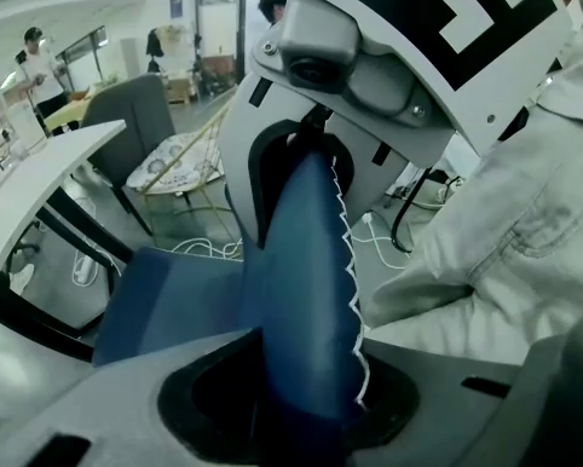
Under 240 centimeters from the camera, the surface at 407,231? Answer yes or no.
Yes
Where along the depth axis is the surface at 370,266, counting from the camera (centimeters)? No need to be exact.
Roughly 102 centimeters.
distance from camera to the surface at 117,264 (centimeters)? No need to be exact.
Maybe 80 centimeters.
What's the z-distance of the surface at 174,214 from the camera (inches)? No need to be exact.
Roughly 42 inches.
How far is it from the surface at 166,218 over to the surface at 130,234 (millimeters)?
It comes to 271 millimeters.
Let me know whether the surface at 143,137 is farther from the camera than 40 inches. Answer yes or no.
No
